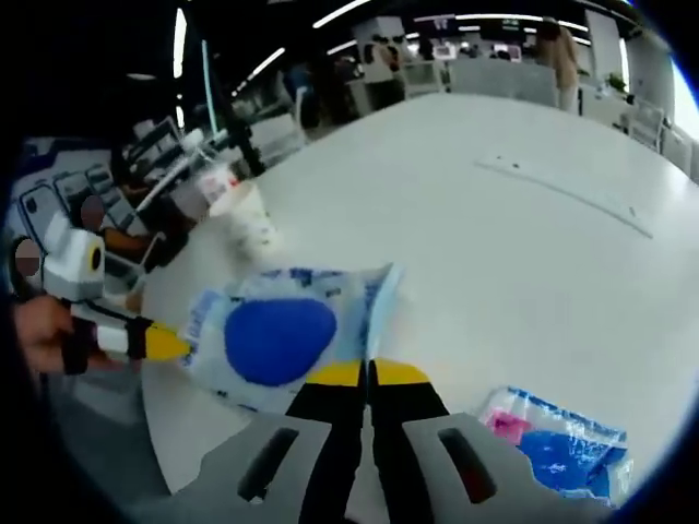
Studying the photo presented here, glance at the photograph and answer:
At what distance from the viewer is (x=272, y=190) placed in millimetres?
419

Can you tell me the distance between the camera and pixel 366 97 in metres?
3.093

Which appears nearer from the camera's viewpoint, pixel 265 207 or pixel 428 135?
pixel 265 207

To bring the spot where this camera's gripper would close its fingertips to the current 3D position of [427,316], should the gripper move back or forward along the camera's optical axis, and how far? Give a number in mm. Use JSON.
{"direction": "forward", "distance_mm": 33}

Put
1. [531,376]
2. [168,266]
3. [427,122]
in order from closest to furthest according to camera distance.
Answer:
[531,376] → [168,266] → [427,122]

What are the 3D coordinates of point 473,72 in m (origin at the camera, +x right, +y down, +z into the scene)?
(1.332, -2.156, 1.821)

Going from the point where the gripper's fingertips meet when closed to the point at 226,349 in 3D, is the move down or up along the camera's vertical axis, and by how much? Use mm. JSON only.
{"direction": "down", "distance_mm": 26}

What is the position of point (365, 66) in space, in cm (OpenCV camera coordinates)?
(8.1, -265.4, 242.3)

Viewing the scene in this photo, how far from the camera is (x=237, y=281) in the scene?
25.4cm

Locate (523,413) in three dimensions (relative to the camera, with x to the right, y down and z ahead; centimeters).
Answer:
(10.0, 9.5, 8.9)

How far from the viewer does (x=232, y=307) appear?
0.201 m

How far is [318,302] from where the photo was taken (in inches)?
6.94

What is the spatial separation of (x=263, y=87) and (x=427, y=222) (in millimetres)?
4699

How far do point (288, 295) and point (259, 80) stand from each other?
4.774 meters

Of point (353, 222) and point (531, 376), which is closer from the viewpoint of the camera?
point (531, 376)

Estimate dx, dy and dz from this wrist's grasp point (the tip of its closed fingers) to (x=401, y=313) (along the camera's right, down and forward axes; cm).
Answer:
(2.0, -1.2, 4.1)

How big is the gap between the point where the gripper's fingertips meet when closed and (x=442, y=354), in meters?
0.046

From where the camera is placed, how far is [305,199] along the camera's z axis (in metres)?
0.344

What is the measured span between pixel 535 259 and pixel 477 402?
5.07 inches

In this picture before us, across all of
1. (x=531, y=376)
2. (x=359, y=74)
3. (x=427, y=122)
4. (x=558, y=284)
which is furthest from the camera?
(x=359, y=74)

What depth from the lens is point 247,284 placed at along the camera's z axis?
0.213 meters

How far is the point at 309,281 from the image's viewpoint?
195 millimetres

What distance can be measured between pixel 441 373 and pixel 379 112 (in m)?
0.779

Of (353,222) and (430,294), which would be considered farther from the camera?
(353,222)

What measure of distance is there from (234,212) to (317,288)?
119 mm

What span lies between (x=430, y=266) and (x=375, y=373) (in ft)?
0.392

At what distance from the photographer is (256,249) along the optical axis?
9.92 inches
